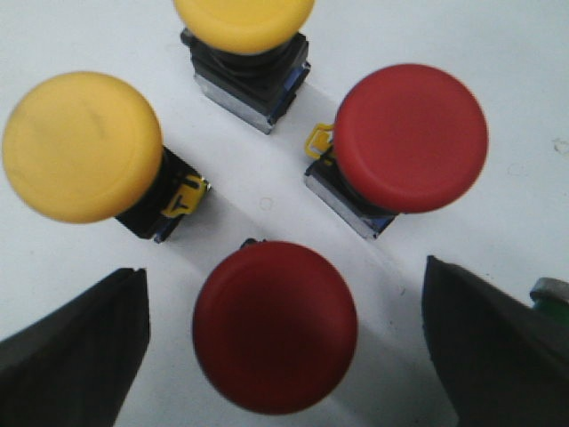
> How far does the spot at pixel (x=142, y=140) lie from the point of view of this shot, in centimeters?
It's about 10.8 cm away.
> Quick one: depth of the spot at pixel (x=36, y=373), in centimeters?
Looks like 6.6 cm.
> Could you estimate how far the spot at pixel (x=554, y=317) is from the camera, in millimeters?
Roughly 115 mm from the viewpoint.
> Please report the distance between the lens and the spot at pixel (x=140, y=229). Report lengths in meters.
Approximately 0.146 m.
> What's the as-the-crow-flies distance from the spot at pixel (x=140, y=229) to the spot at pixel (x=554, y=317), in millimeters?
The distance is about 125 mm.
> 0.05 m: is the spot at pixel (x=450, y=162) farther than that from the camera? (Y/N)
Y
